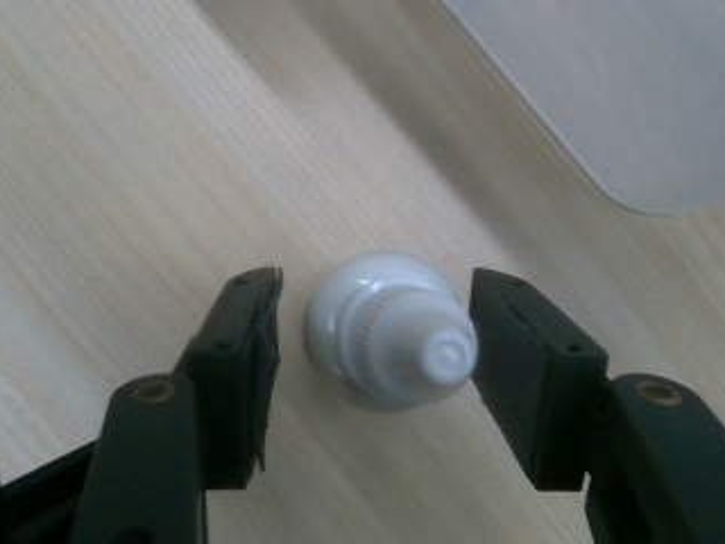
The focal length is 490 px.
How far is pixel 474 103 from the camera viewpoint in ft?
0.486

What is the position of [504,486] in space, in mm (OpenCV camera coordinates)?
(41, 62, 146)

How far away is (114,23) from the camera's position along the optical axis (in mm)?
131

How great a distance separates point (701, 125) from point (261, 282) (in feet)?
0.488

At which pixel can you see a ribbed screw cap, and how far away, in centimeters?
[393, 341], 10.3 centimeters

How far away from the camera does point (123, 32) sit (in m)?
0.132

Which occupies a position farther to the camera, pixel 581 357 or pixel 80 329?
pixel 80 329

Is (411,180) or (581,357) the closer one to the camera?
(581,357)

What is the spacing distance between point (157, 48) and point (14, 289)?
0.251ft

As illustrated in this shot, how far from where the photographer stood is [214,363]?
2.75 inches

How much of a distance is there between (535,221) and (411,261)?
1.65 inches

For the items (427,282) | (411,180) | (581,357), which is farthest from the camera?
(411,180)

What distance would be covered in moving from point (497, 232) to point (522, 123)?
3.4cm

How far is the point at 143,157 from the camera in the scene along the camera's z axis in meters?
0.132

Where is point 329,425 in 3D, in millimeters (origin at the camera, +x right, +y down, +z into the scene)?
(-9, 43, 138)

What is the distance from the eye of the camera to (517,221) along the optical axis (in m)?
0.149

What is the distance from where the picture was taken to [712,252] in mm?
160

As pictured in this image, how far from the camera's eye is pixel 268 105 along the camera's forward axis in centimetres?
13.8
